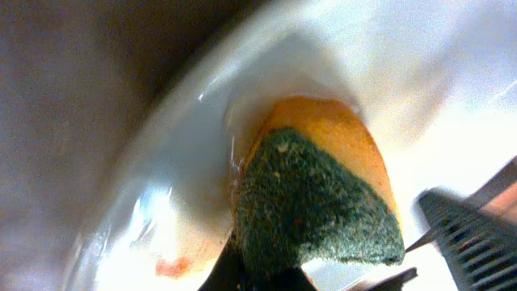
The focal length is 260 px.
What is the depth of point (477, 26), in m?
0.097
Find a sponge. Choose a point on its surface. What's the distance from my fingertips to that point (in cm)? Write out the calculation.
Where the fingertips would meet: at (256, 239), depth ≈ 9.5 cm
Sponge: at (315, 201), depth ≈ 7.1 cm
Ahead = object depth − fingertip depth = 7.1 − 9.5 = -2.4 cm
Right of the fingertips ≈ 1.6 cm
Down from the fingertips ≈ -1.9 cm
Straight-line distance = √(ahead² + right² + down²) = √((-2.4)² + 1.6² + (-1.9)²) = 3.5 cm
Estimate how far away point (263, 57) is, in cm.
7.0
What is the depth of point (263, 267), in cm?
6.3
